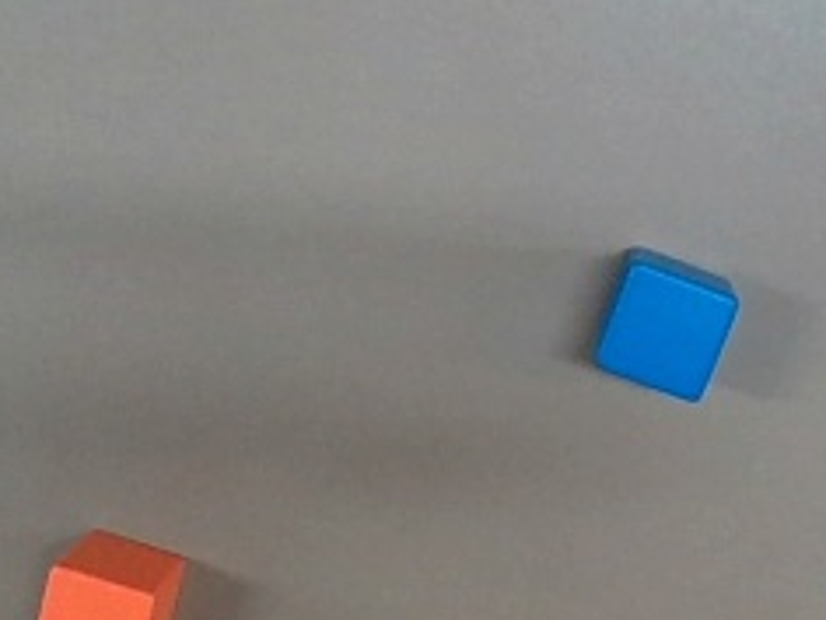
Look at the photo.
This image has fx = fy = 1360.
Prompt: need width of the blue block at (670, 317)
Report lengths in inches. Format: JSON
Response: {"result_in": 2.0}

